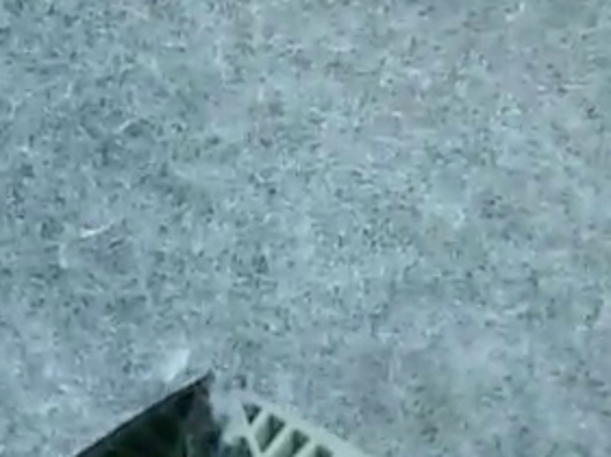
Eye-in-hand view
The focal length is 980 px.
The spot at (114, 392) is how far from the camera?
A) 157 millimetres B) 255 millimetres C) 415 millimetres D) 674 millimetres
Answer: A
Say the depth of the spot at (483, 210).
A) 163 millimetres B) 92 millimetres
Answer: A
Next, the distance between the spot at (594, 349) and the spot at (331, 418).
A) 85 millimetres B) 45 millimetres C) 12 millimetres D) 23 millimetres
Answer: B
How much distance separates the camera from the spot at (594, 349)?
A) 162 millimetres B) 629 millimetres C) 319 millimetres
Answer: A
